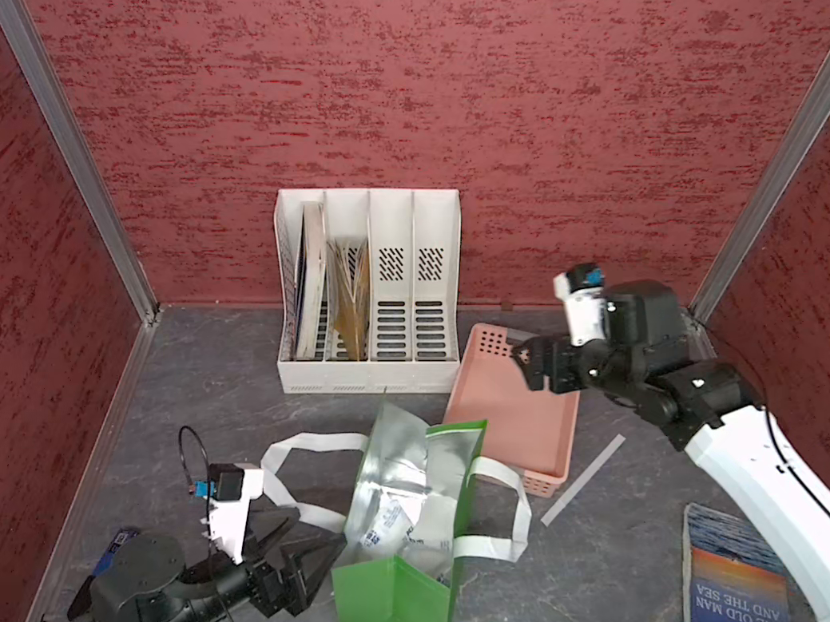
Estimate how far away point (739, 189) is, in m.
1.050
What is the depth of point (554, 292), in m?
0.698
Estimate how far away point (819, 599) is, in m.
0.441
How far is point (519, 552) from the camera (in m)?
0.729
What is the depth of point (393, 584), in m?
0.695
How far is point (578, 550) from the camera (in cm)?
90.4
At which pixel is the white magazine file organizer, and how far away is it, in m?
(372, 302), 1.221 m
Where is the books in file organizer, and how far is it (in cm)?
(323, 267), 95.6 cm
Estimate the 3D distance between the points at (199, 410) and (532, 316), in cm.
69.8
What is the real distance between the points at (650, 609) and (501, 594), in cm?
21.9
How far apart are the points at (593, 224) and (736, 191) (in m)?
0.250
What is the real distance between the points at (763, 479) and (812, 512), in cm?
3.9
